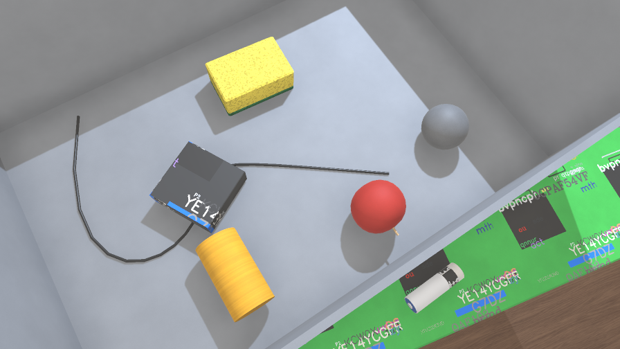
Give me the depth of the cylinder near (234, 273). Answer in inches.
Estimated at 16.4 inches.
Not the pixel distance, the real one: how far is the sponge near (250, 75) from the cylinder near (234, 273) (inches)?
Approximately 9.5 inches.
quick q: the spot at (122, 330) farther from cam than the sponge near (250, 75)?
no
Along the camera's depth axis, how much farther is the spot at (430, 68) than the spot at (589, 99) (inches)?
Something like 5.1 inches.
Distance of the ball near (445, 127) from the lens (inches)?
Approximately 18.9 inches.
Could you estimate how far the spot at (521, 271) is from the camera (inches)?
I'd estimate 19.0 inches.
If I'm looking through this camera, how far away is the spot at (549, 287) (inches)?
About 18.8 inches from the camera.
Estimate the distance between the camera and the spot at (254, 115). Answer in inches.
Maybe 20.9 inches.
